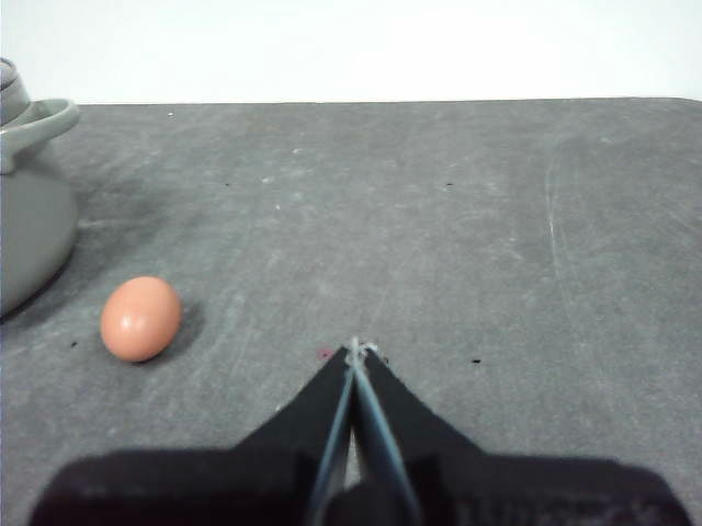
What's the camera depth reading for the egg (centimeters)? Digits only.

27.8

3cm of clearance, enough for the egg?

no

